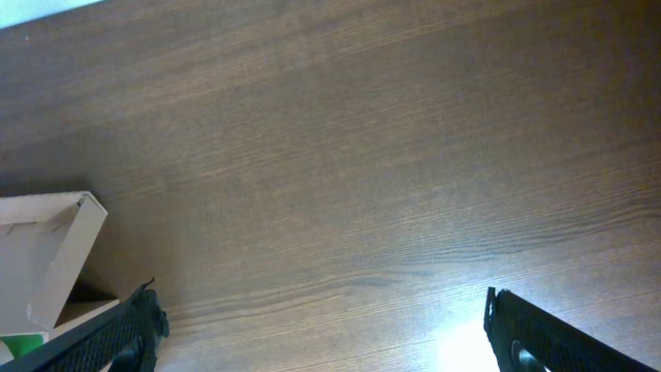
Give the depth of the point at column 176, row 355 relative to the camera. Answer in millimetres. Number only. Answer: 400
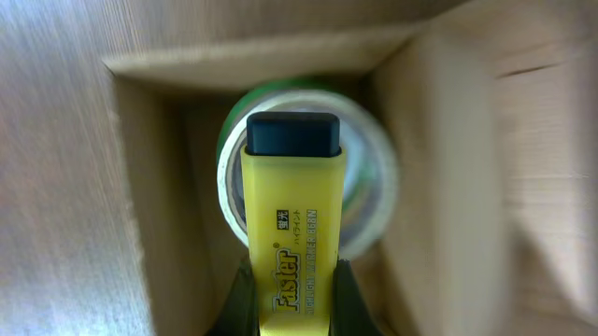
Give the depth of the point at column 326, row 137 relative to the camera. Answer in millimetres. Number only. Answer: 72
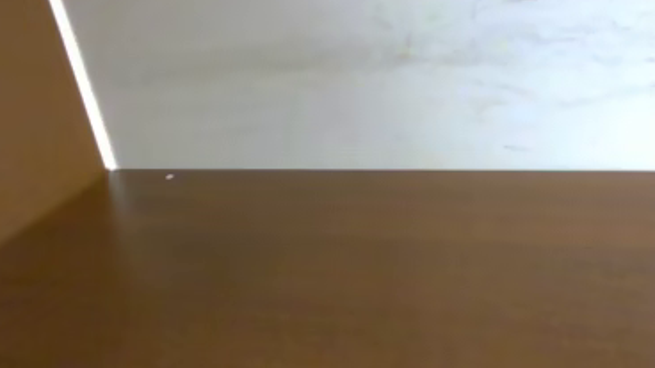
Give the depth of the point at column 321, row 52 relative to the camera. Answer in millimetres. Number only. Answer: 623
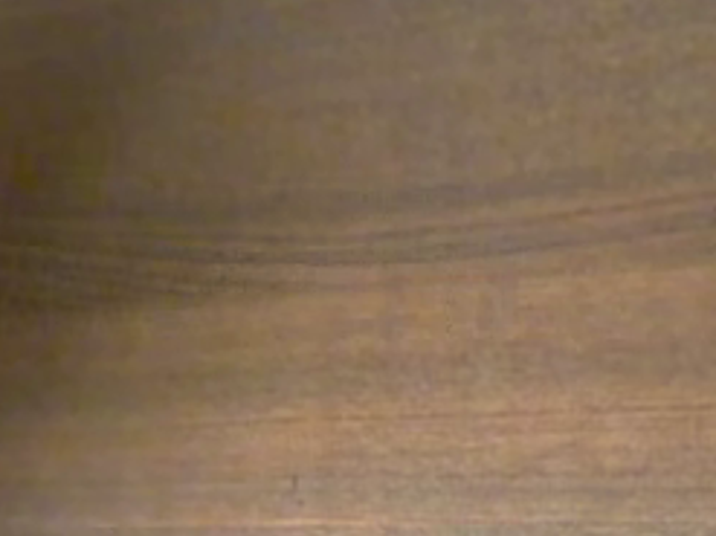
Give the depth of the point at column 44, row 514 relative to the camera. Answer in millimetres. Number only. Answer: 439
